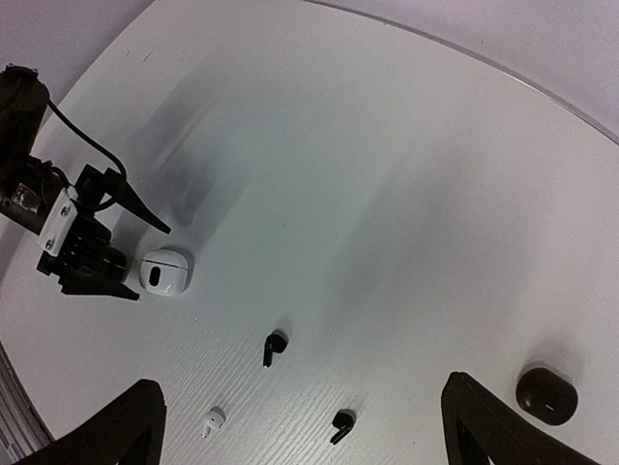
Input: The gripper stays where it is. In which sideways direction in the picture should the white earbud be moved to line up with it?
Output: right
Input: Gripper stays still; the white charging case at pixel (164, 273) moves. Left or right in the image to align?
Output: right
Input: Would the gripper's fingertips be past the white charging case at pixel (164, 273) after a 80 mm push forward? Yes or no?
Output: no
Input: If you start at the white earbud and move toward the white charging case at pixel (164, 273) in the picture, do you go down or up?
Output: up
